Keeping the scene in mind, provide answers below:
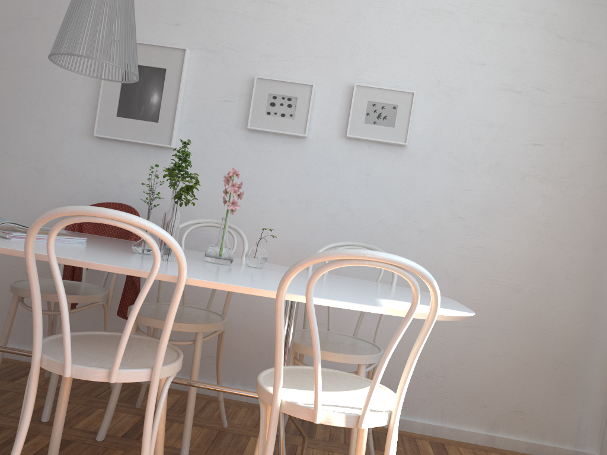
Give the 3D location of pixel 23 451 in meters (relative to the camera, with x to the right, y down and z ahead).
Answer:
(-1.00, 0.77, 1.88)

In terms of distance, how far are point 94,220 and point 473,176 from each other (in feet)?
6.58

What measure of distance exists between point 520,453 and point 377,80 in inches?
79.4

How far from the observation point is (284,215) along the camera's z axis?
2.75 metres

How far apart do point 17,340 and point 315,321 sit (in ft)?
7.56

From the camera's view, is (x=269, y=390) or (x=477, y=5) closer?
(x=269, y=390)

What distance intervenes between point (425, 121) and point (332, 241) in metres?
0.78

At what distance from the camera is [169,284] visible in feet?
9.17

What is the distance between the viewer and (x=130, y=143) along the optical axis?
2807 millimetres

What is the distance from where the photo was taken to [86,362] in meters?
1.37

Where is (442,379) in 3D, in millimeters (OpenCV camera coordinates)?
(710, 730, 2686)

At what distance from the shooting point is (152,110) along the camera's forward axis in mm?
2750

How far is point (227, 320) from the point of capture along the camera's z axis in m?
2.77

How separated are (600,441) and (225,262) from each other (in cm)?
212

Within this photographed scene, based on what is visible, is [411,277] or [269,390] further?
[269,390]

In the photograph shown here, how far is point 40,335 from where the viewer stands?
1344 mm

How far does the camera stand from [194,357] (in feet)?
6.72

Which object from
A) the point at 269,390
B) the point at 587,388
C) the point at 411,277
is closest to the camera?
the point at 411,277

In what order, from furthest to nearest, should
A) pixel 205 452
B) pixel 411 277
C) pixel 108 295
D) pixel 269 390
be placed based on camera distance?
pixel 108 295 > pixel 205 452 > pixel 269 390 > pixel 411 277

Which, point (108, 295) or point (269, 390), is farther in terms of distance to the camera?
point (108, 295)

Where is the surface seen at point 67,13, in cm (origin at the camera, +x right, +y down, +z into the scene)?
(-78, -73, 173)

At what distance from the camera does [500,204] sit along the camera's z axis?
8.73 feet

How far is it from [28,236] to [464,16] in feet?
7.64
